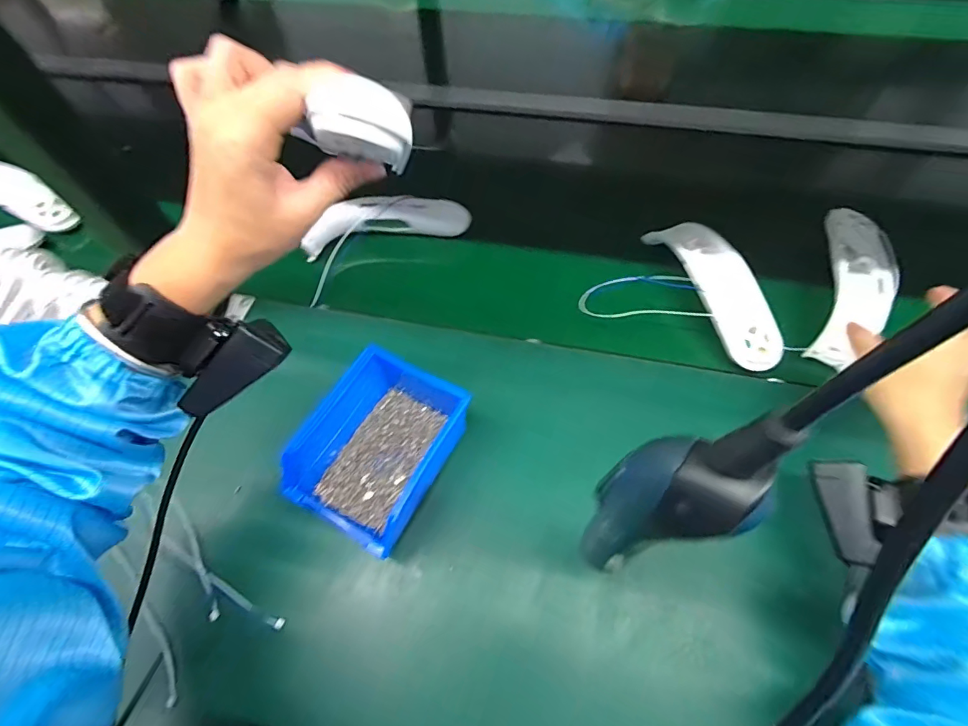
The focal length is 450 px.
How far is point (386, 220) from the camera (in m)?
0.509
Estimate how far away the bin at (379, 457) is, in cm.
39.2
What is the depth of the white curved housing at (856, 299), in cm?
45.7
